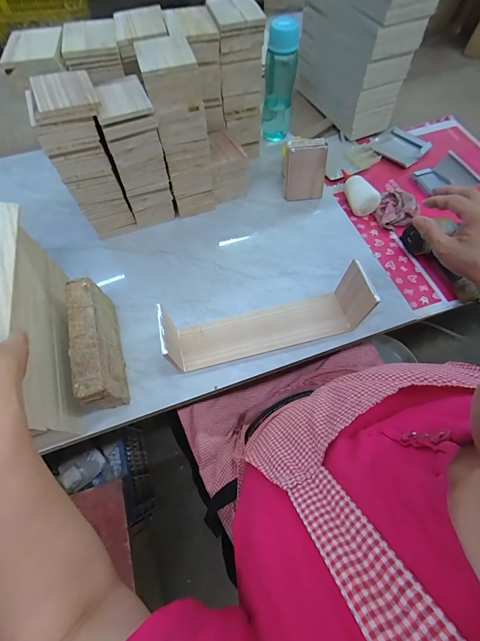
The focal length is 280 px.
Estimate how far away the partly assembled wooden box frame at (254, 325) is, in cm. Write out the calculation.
Edge pixels: (160, 345), (378, 295)
Real size ≈ 39.4 cm
Apparent size = √((378 - 160)² + (345 - 295)²) = 224 px
Depth = focal length × real size / apparent size = 280 × 39.4 / 224 = 49.2 cm
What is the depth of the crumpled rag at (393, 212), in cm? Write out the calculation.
Edge pixels: (374, 211), (419, 211)
Real size ≈ 10.9 cm
Apparent size = 419 - 374 = 45 px
Depth = focal length × real size / apparent size = 280 × 10.9 / 45 = 67.8 cm
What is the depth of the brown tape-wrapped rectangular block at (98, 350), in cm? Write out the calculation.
Edge pixels: (84, 278), (103, 408)
Real size ≈ 22.3 cm
Apparent size = √((103 - 84)² + (408 - 278)²) = 131 px
Depth = focal length × real size / apparent size = 280 × 22.3 / 131 = 47.7 cm
